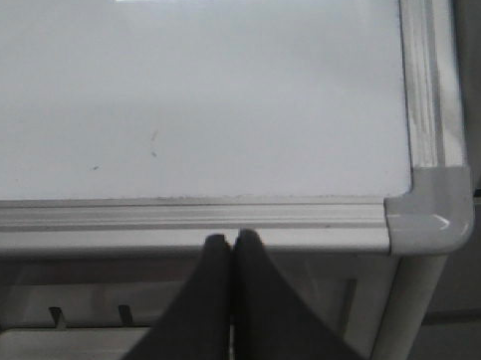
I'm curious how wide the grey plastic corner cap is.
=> 3.1cm
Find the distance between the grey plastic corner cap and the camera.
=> 17.8cm
